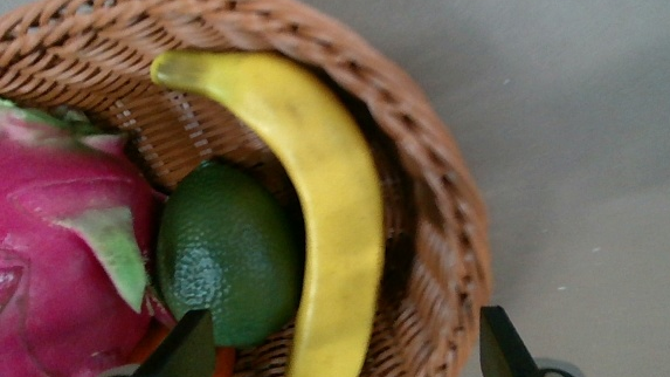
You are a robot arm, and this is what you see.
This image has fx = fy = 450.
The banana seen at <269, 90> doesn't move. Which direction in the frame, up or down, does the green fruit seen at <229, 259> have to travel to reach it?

up

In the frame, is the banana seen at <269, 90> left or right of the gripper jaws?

left

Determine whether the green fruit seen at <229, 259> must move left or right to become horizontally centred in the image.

right

